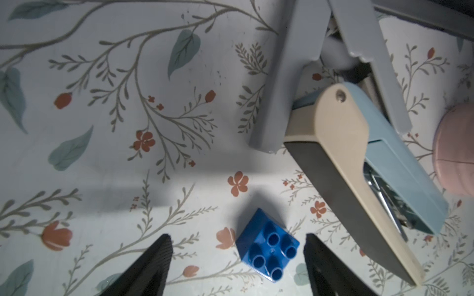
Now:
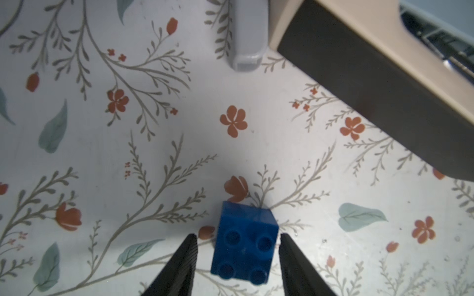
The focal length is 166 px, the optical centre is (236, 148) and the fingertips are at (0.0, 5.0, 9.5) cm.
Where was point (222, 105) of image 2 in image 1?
[232, 169]
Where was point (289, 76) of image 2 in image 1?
[286, 161]
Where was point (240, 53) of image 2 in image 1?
[262, 146]
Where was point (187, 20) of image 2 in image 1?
[223, 96]
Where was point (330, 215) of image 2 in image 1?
[289, 271]
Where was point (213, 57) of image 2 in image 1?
[235, 130]
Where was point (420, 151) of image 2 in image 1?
[355, 237]
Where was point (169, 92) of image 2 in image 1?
[192, 146]
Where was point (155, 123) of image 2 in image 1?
[173, 169]
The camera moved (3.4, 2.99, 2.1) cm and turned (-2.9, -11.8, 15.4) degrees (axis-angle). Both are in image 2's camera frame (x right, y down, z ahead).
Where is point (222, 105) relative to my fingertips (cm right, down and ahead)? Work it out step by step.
Match in image 1: (232, 169)
Lens distortion: small, but non-square pixels can throw off triangulation
Estimated depth: about 10.1 cm
Right of the camera: about -0.9 cm
Down from the camera: about -2.4 cm
Offset = (right, down, depth) - fingertips = (-0.9, -2.4, 10.1) - (0.0, 5.0, 9.5) = (-0.9, -7.4, 0.6) cm
Between the fingers? no
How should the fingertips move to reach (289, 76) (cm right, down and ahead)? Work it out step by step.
Match in image 1: (286, 161)
Lens distortion: small, but non-square pixels can throw off triangulation
Estimated depth: about 10.1 cm
Right of the camera: about 3.2 cm
Down from the camera: about -4.1 cm
Offset = (right, down, depth) - fingertips = (3.2, -4.1, 10.1) - (0.0, 5.0, 9.5) = (3.2, -9.1, 0.6) cm
Between the fingers? no
